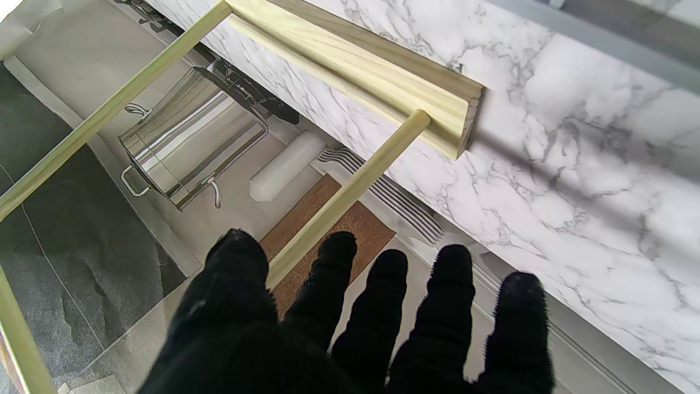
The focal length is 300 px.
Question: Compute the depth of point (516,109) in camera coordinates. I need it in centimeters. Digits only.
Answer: 17.9

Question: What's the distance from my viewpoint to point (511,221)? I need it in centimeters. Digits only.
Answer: 29.9

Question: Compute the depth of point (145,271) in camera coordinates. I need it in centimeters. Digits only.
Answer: 51.2

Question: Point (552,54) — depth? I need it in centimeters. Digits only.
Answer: 13.8

